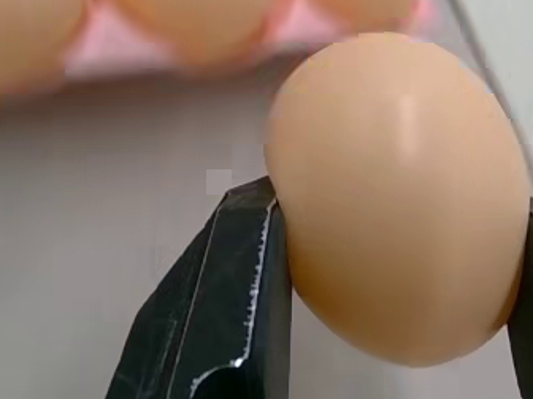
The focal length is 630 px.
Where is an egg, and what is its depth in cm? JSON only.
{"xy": [398, 170], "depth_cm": 8.0}
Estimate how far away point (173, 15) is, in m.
0.121
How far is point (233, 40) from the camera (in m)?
0.131
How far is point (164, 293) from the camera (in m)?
0.070
